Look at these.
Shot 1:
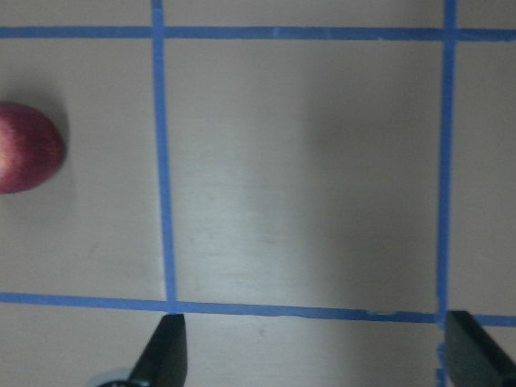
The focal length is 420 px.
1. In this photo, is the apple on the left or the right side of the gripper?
left
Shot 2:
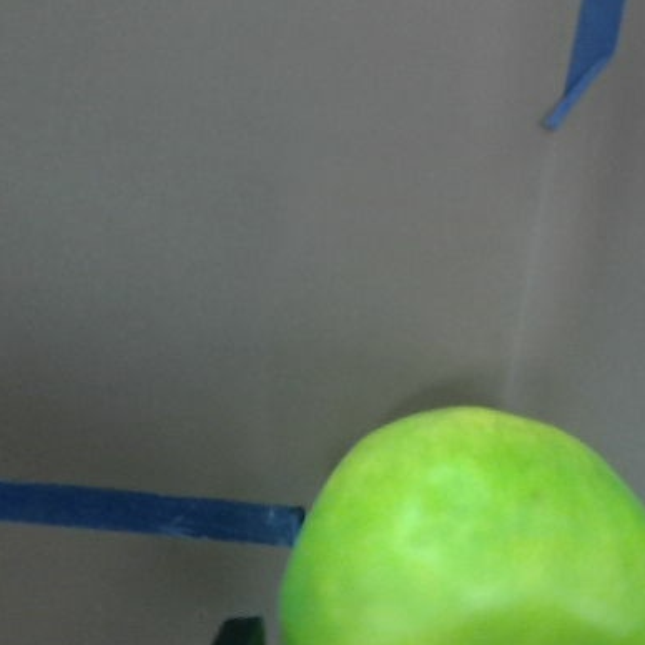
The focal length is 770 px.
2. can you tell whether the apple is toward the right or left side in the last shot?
right
